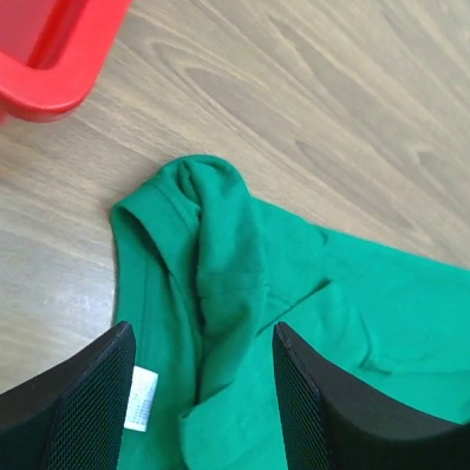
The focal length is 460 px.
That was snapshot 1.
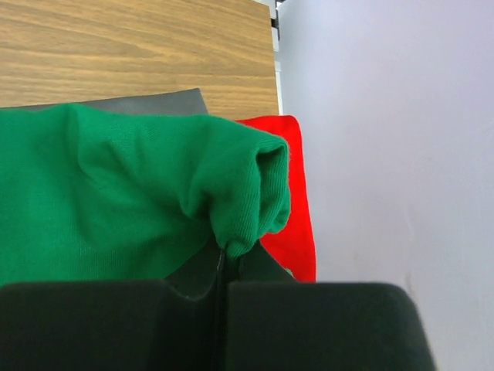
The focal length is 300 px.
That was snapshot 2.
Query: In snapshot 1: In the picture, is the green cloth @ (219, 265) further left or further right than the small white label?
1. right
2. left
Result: 1
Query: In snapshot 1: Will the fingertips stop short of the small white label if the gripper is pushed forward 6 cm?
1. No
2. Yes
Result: 1
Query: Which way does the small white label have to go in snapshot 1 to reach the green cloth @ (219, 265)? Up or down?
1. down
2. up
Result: 2
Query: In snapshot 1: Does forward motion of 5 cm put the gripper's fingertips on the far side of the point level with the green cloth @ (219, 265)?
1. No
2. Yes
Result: 1
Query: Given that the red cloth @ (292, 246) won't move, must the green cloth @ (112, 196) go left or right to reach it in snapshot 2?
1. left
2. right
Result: 2
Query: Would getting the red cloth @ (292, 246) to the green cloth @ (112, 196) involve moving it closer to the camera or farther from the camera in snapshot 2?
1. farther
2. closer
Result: 2
